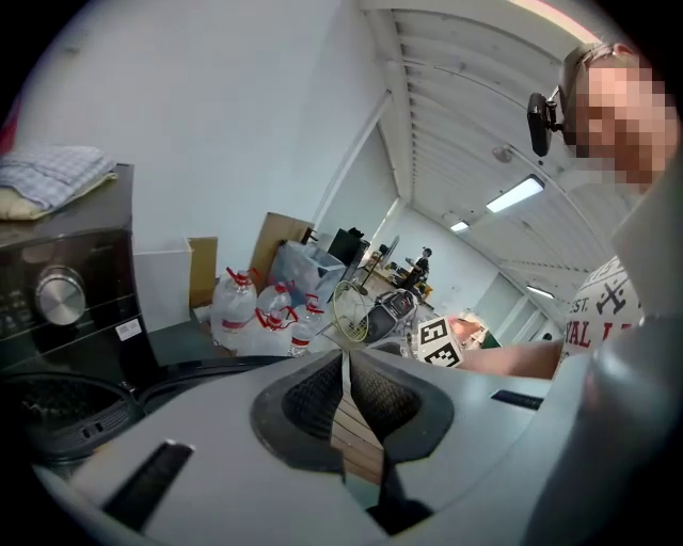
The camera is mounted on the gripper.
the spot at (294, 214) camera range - 1.33 meters
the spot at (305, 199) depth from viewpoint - 1.35 meters
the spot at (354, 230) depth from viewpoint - 2.21 meters
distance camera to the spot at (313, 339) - 1.54 meters
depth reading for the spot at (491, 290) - 4.10 meters
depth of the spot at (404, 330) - 1.78 meters
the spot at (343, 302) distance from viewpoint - 2.54 meters
